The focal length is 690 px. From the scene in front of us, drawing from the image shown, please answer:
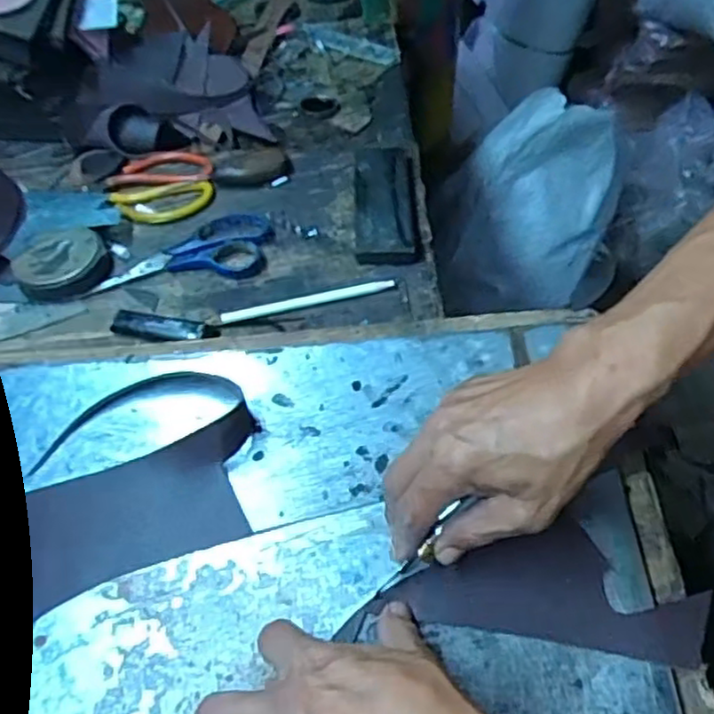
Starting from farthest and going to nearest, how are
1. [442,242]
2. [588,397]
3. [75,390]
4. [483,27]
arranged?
[483,27]
[442,242]
[75,390]
[588,397]

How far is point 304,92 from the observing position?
0.786m

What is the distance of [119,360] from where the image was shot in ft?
1.685

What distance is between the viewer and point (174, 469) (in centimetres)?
45.6

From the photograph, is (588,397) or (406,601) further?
(406,601)

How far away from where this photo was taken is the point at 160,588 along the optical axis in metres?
0.410

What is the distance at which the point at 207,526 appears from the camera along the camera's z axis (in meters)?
0.432

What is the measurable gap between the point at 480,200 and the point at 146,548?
0.893m

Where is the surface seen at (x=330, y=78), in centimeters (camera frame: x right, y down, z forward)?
(-3.1, -32.6, 80.8)

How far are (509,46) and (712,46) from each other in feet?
1.810

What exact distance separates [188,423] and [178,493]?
51 millimetres

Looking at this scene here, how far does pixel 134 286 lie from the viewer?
592mm

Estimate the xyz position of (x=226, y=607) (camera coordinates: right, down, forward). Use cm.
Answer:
(-7.6, 14.6, 40.0)

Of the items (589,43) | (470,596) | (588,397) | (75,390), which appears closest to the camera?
(588,397)

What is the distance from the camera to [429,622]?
38.8 cm

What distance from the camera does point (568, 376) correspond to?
1.114 feet

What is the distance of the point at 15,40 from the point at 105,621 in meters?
0.568

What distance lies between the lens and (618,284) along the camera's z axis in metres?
1.570

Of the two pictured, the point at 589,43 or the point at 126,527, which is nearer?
the point at 126,527

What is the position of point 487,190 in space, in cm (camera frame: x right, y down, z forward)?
(21.9, -27.8, 115.1)

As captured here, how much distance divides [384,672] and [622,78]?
1704 millimetres

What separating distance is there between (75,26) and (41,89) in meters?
0.079

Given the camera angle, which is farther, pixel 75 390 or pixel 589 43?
pixel 589 43
